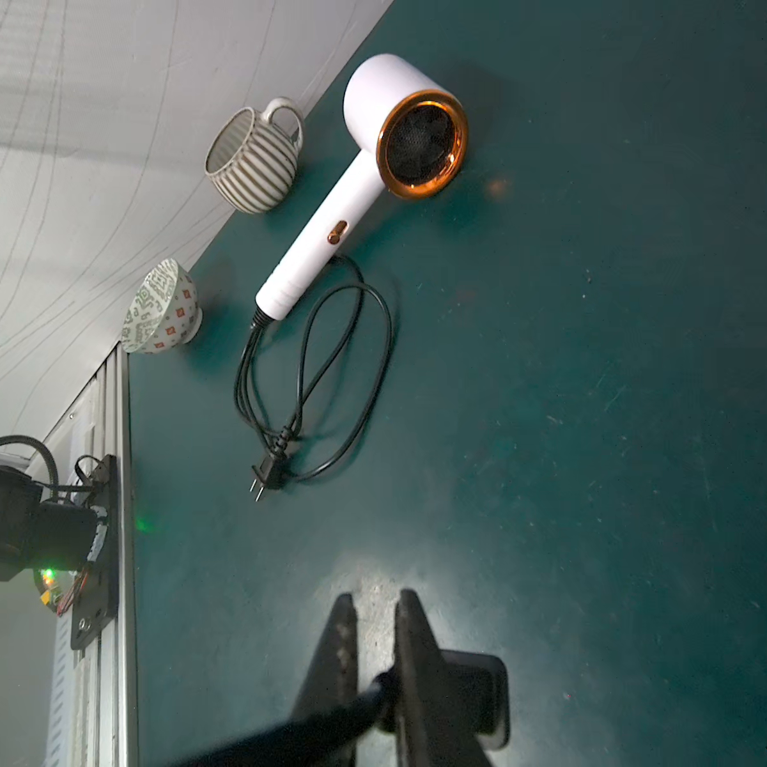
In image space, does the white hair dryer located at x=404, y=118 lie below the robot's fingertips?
No.

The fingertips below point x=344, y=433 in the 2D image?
Yes.

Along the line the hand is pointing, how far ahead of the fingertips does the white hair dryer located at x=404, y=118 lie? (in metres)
Approximately 0.321 m.

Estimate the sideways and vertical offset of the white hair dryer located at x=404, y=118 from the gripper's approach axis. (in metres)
0.025 m right, 0.105 m up.

